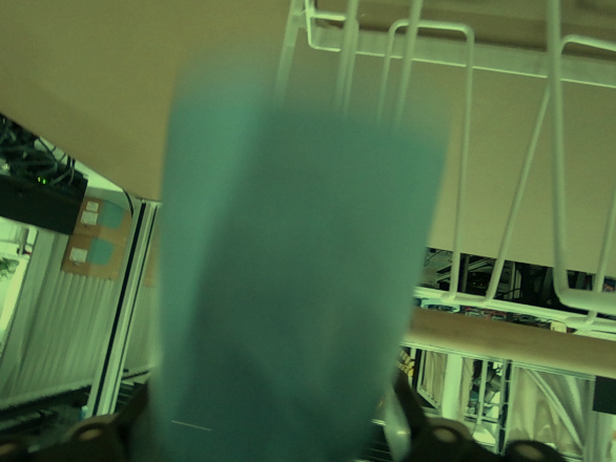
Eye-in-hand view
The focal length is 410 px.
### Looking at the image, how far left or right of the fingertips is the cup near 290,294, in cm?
right: 0.7 cm

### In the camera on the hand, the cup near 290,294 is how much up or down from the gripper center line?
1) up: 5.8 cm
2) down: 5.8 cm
1

